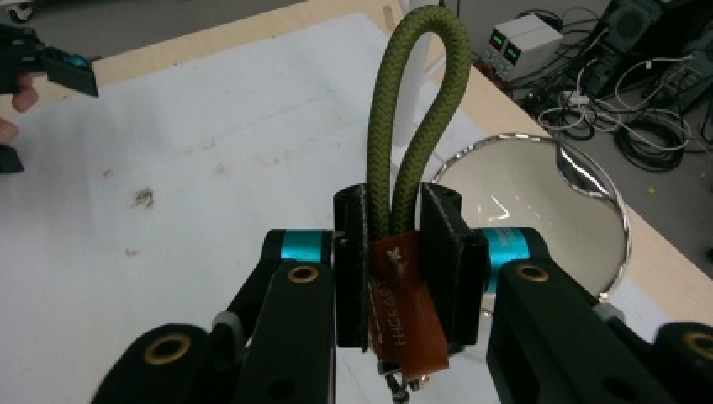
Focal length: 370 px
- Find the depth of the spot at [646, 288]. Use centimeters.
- 31.5 cm
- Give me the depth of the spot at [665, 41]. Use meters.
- 1.223 m
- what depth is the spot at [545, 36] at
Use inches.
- 52.2 in
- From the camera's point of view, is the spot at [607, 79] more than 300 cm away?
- no
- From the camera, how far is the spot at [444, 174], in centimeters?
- 25.7 cm
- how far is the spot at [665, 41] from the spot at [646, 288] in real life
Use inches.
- 53.2 in
